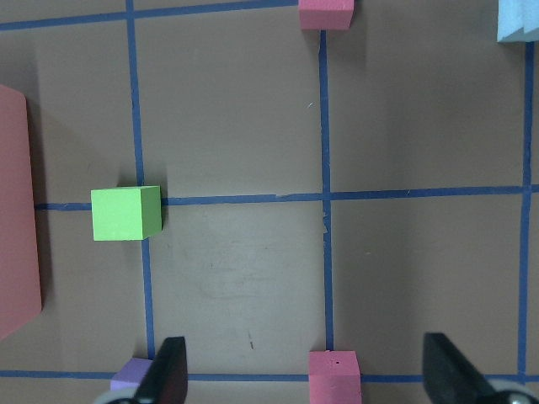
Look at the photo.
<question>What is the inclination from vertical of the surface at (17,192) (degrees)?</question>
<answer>~2 deg</answer>
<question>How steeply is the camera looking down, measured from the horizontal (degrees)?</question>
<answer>~84 deg</answer>
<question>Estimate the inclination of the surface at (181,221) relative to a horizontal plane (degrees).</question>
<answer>~0 deg</answer>
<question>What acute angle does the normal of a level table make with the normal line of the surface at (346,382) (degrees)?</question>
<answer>~10 deg</answer>
